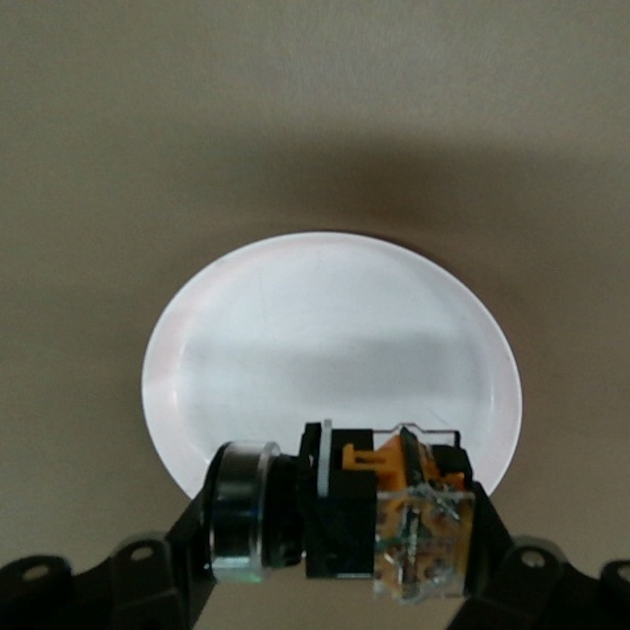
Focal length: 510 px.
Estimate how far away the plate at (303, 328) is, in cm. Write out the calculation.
Actual size ≈ 17.4 cm
Edge pixels: (143, 366), (513, 361)
Size in pixels = √((513 − 143)² + (366 − 361)²) = 370 px
Distance from the camera = focal length × actual size ÷ size in pixels = 510 × 17.4 ÷ 370 = 24.0 cm
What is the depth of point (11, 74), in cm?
21.2
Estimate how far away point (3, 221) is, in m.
0.24
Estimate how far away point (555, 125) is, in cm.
21.3
